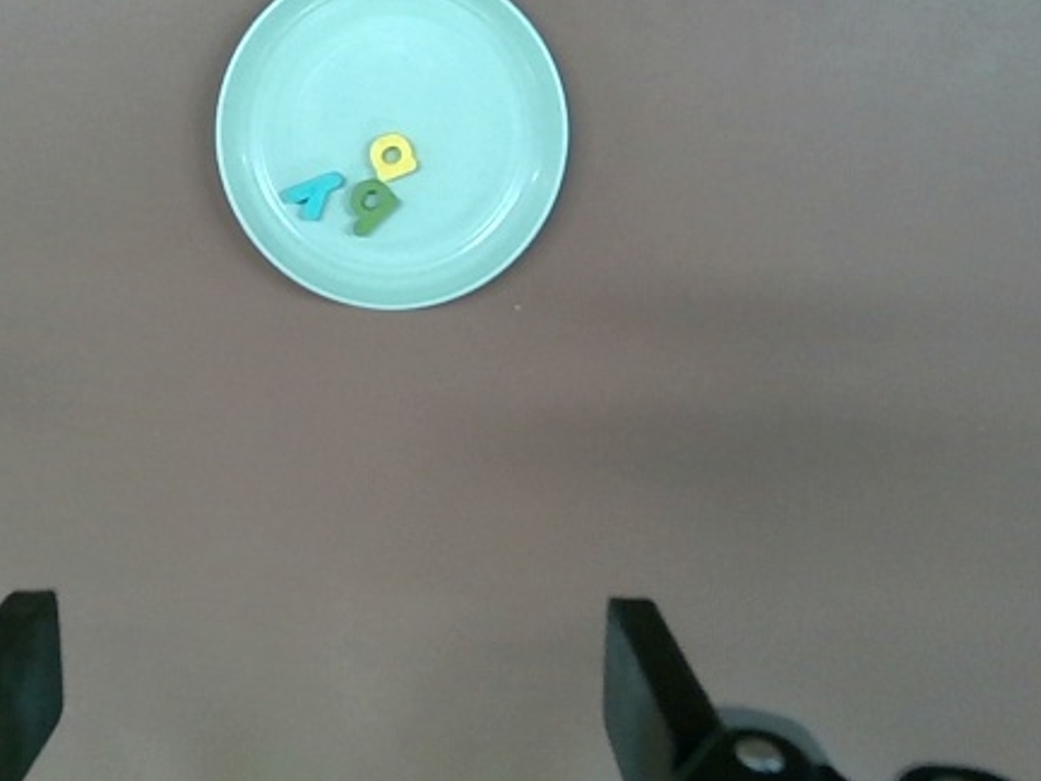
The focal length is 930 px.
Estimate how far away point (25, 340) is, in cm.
57.4
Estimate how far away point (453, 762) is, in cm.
64.5
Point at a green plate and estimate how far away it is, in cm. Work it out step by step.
Pixel: (424, 37)
Endpoints: (215, 133), (568, 133)
Apparent span = 568 - 215 = 353 px
Real span ≈ 20.0 cm
Distance from the camera = focal length × real span / apparent span = 930 × 20.0 / 353 = 52.7 cm
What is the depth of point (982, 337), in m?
0.583
